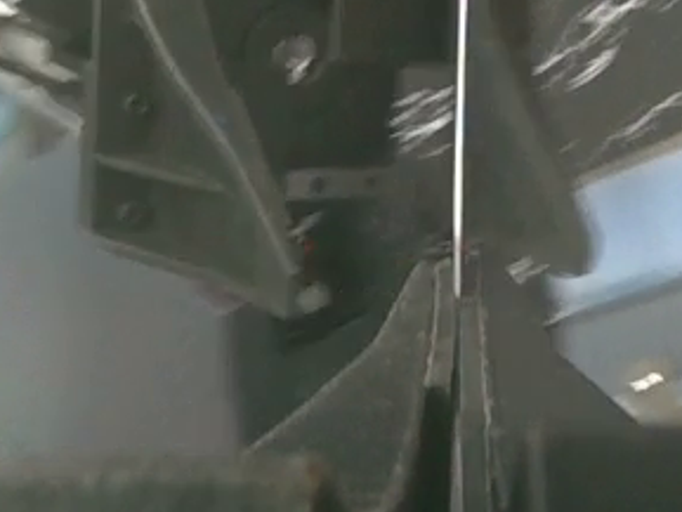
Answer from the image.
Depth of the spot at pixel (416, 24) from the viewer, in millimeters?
The depth is 321 millimeters.
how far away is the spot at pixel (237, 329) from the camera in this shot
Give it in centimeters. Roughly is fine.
Roughly 69 centimeters.
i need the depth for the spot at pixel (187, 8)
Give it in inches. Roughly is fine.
Maybe 10 inches.
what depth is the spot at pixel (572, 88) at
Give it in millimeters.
That's 581 millimeters.
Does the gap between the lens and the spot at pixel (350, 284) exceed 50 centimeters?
Yep
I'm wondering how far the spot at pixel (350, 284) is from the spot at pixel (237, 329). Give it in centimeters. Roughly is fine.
About 10 centimeters apart.
